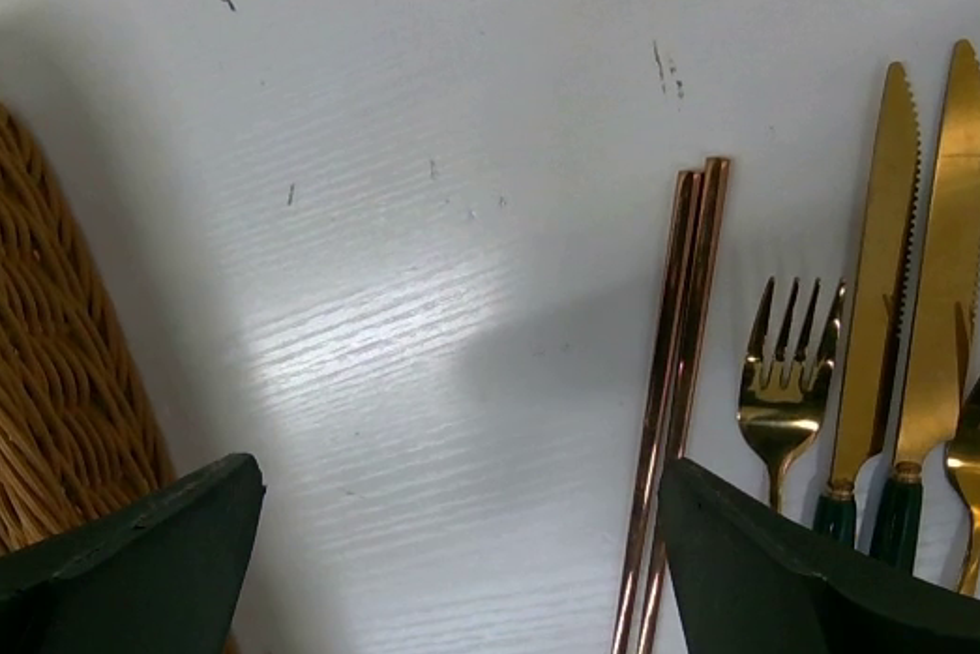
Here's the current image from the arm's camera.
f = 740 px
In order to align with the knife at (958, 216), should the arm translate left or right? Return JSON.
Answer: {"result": "right"}
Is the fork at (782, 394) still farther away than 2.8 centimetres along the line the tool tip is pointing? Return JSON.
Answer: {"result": true}
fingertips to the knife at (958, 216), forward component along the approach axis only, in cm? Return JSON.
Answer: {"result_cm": 7.6}
